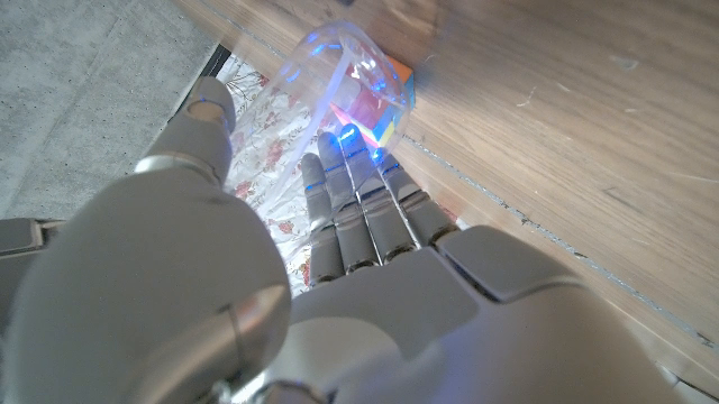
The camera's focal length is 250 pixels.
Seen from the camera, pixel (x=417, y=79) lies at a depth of 0.185 metres.
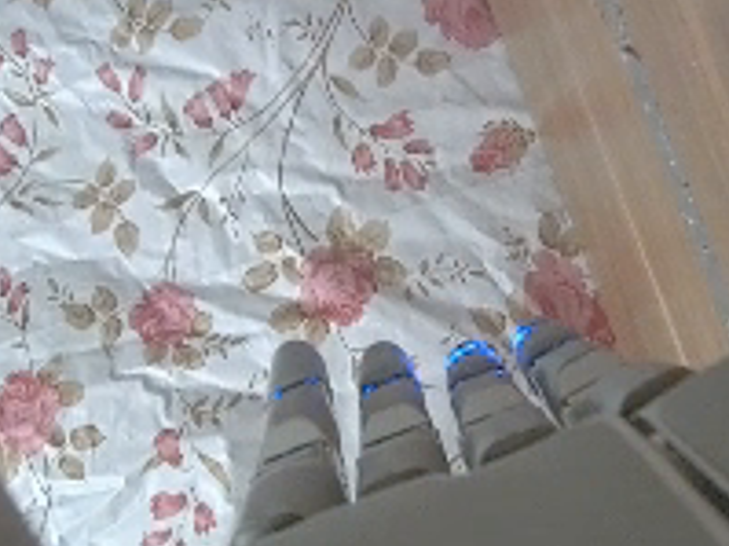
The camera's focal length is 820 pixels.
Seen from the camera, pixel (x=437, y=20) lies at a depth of 0.596 metres.
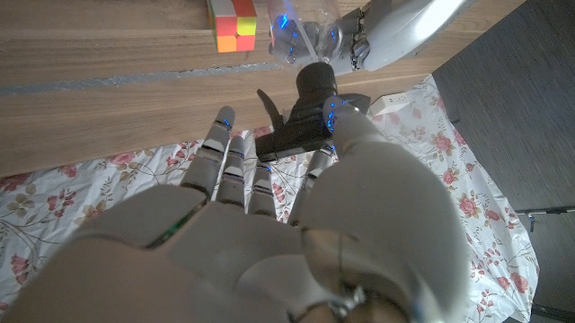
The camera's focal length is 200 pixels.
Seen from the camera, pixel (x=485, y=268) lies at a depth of 0.703 metres.
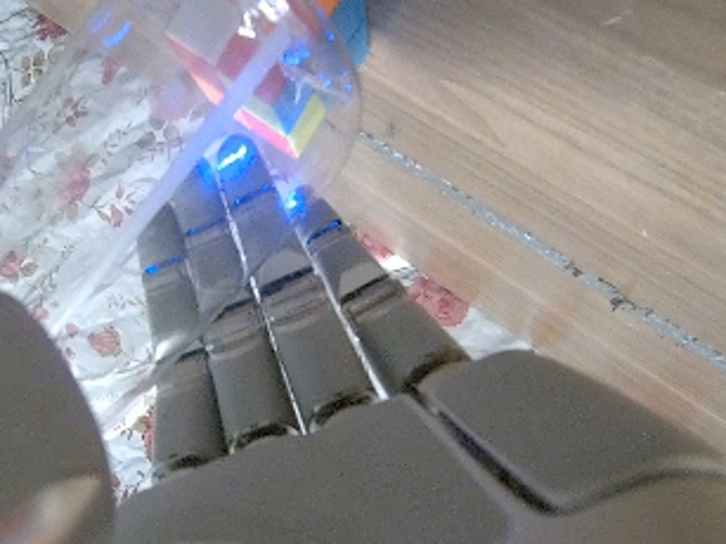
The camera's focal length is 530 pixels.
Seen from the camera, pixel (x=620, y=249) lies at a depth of 0.252 metres.
